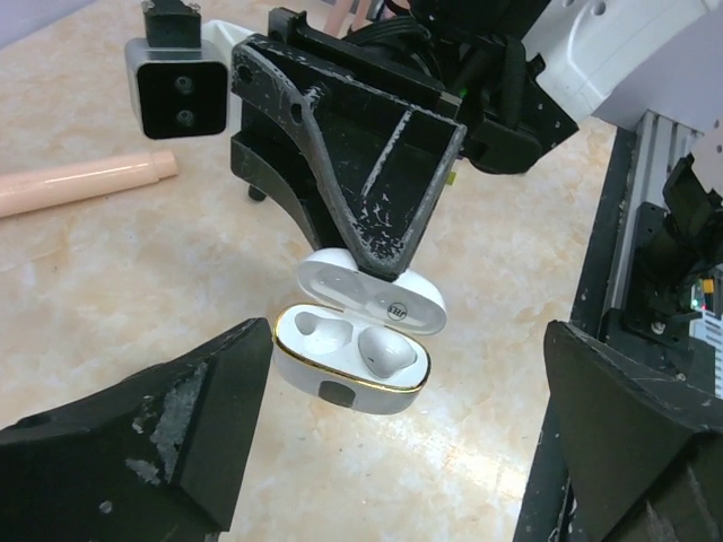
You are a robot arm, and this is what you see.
Check whether the distance from the camera to the spot at pixel (x=142, y=124) is below 59 cm. Yes.
Looking at this photo, would you say the spot at pixel (x=529, y=117) is nearer to the camera than the spot at pixel (x=277, y=518)? Yes.
What distance is the spot at pixel (x=654, y=384) from the camera at? Roughly is fine. 9 cm.
What's the depth to the spot at pixel (x=98, y=149)? Roughly is fine. 53 cm.
